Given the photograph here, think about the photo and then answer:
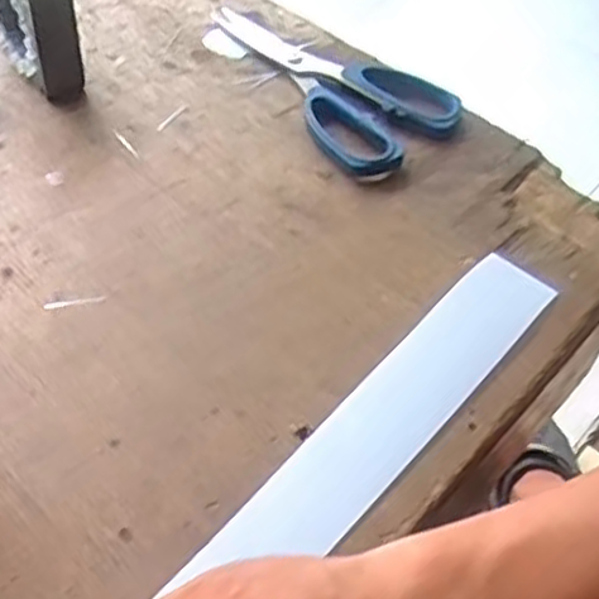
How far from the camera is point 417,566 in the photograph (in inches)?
11.42

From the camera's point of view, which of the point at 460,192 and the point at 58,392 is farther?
the point at 460,192

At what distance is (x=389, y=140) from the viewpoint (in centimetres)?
49.0

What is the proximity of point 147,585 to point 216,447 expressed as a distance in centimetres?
6.6

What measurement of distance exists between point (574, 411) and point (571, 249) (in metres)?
0.774

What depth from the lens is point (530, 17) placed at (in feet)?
5.977

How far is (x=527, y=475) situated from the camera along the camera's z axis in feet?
2.687

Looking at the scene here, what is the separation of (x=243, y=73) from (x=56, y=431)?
0.895ft

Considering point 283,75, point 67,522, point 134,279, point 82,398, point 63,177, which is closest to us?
point 67,522

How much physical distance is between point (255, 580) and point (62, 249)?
8.75 inches

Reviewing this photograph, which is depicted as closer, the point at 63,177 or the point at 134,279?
the point at 134,279

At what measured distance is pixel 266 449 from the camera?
37.0 cm

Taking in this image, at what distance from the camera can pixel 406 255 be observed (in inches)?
17.63

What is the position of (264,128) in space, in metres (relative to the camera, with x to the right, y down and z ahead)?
(-0.021, -0.102, 0.506)

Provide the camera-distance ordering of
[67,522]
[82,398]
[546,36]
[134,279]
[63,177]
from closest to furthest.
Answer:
1. [67,522]
2. [82,398]
3. [134,279]
4. [63,177]
5. [546,36]

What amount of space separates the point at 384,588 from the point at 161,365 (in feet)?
0.517

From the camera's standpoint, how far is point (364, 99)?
0.516m

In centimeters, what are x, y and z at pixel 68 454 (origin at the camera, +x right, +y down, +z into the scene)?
(-9.9, 6.7, 36.2)

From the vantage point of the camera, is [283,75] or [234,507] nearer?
[234,507]

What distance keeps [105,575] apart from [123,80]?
12.44 inches

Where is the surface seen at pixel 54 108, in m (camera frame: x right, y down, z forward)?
(-0.146, -0.114, 0.504)

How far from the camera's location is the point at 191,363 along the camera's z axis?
1.302 feet

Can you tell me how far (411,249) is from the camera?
45.1cm
